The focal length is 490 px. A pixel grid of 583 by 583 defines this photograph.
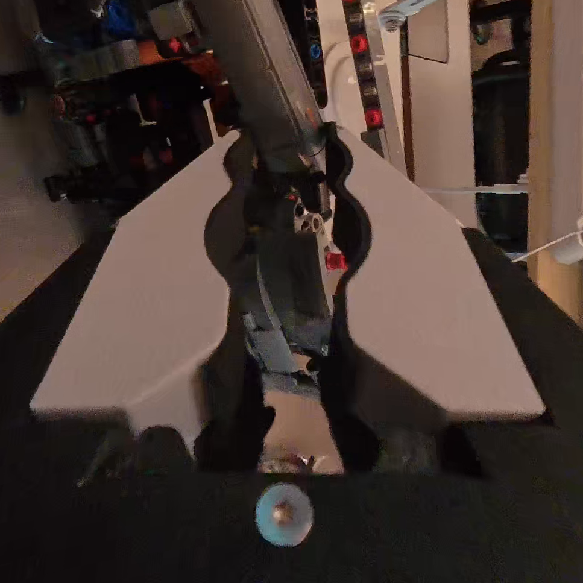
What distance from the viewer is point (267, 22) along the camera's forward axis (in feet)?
0.382

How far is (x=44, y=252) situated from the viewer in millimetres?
212

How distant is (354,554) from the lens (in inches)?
2.13

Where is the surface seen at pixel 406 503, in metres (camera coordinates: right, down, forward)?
(0.012, 0.020, 0.057)

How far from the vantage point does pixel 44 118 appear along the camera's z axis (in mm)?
198

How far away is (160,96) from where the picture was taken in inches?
6.22

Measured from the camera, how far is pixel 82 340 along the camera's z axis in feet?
0.246

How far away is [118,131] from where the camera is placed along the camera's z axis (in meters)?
0.171

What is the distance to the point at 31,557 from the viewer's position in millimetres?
53

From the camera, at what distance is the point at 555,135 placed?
22.9cm
